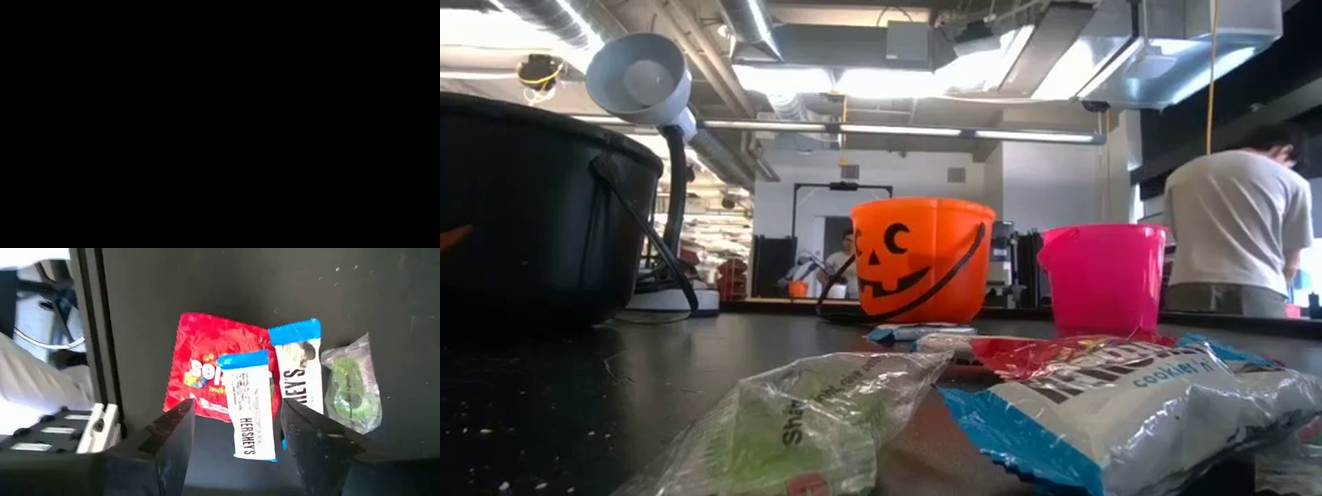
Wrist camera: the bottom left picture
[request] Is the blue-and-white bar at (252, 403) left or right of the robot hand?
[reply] Right.
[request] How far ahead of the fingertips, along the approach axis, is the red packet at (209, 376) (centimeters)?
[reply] 5.2 centimeters.
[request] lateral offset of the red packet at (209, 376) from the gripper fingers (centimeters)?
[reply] 1.8 centimeters left.
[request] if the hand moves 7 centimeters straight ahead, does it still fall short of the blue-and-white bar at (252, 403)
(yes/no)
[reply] No.
